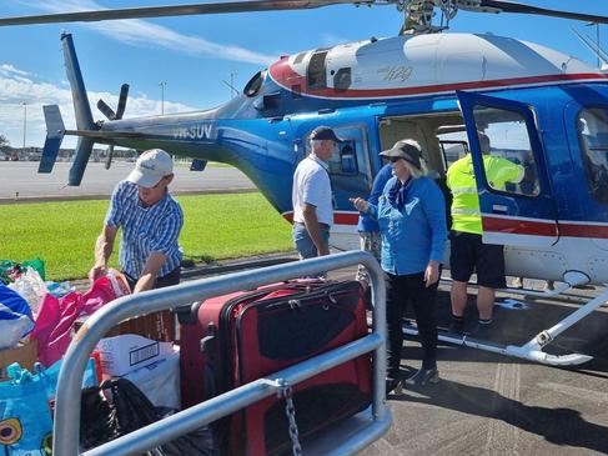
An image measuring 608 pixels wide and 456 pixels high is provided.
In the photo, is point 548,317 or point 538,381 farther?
point 548,317

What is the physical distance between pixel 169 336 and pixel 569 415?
2.73m

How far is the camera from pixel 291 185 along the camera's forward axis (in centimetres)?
748

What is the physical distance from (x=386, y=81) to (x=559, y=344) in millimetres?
3106

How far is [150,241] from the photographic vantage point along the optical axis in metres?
3.62

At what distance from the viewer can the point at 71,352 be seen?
56.1 inches

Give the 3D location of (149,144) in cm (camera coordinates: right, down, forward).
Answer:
(-242, -131, 977)

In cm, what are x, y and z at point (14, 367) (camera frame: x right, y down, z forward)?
(-97, 47, 208)

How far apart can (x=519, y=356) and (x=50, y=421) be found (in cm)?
377

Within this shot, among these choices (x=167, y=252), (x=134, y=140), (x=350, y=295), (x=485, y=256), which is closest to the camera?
(x=350, y=295)

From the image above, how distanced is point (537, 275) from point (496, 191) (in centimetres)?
87

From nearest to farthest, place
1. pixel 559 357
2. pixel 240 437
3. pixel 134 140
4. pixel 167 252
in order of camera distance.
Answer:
pixel 240 437 < pixel 167 252 < pixel 559 357 < pixel 134 140

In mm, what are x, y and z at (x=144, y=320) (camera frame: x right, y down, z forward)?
(-680, 393, 2659)

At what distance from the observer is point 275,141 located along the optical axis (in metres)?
7.55

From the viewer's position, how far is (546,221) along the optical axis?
5416 millimetres

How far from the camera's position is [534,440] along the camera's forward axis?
3.74 meters

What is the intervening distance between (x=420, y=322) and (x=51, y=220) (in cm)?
1146

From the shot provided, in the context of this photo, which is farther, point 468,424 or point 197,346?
point 468,424

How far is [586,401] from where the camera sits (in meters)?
4.34

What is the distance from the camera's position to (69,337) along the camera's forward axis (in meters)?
2.96

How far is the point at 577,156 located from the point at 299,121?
10.2ft

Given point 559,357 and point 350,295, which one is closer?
point 350,295

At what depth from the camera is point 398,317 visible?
447 cm
